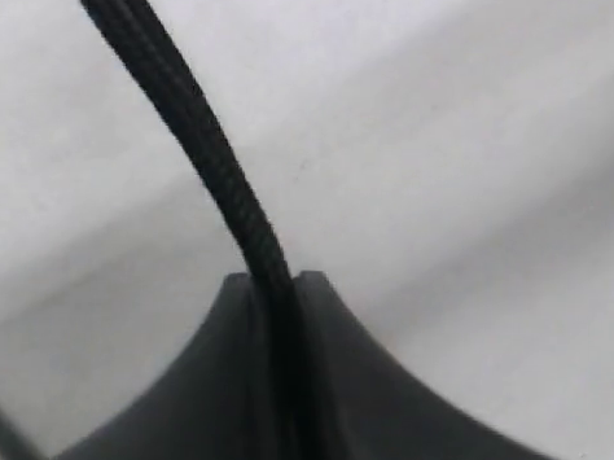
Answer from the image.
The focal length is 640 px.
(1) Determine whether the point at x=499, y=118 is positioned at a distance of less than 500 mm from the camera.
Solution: Yes
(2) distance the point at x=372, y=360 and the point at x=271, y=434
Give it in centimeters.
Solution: My estimate is 2.3 cm.
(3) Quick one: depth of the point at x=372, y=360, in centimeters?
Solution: I'd estimate 8.5 cm.
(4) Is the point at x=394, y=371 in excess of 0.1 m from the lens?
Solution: No
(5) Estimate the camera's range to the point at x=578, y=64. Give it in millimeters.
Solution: The point at x=578, y=64 sits about 205 mm away.
